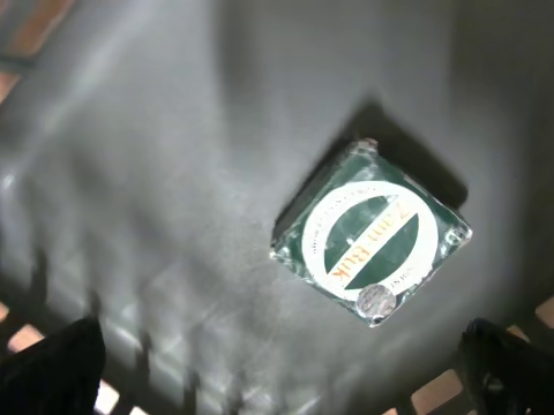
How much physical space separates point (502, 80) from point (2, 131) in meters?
0.22

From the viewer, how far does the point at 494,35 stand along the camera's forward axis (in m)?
0.15

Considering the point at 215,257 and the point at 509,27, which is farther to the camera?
the point at 215,257

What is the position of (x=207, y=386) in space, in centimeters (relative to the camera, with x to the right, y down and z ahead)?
(-4.1, 10.5, 21.8)

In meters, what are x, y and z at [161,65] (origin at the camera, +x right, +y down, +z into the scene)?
(-0.051, -0.063, 0.164)

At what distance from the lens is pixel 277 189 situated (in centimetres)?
17.9

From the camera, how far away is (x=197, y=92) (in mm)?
167

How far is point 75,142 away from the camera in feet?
0.58

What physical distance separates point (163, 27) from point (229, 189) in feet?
0.25

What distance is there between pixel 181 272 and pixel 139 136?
0.236 feet

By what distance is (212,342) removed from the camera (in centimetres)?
20.8

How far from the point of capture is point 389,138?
6.59 inches

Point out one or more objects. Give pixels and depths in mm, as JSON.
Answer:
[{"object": "small square packet", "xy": [369, 235], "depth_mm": 156}]

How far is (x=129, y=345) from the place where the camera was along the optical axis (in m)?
0.21

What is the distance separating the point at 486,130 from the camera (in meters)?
0.16

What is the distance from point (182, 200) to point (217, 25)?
0.263ft

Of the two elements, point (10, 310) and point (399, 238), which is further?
point (10, 310)
